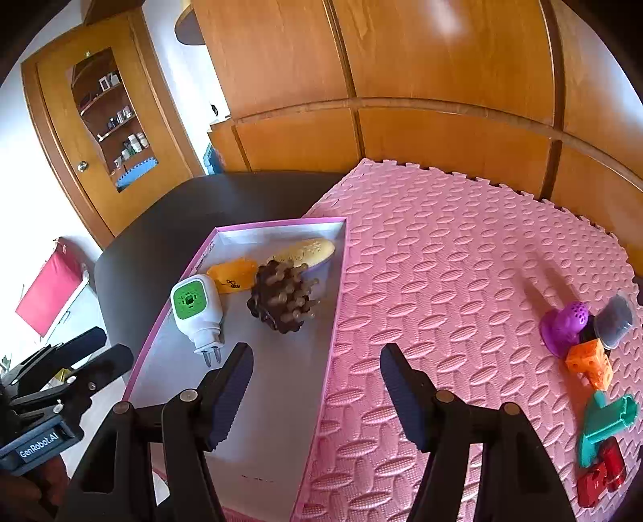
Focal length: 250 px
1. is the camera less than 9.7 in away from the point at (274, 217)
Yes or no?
no
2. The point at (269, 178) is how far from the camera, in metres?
It's about 0.582 m away.
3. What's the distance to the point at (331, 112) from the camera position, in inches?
Close to 16.6 in.
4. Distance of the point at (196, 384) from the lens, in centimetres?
Its depth is about 19.9 cm.
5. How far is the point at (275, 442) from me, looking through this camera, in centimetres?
Around 15.7 cm.
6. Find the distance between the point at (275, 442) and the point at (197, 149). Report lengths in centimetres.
Roughly 204.3 cm in a straight line.
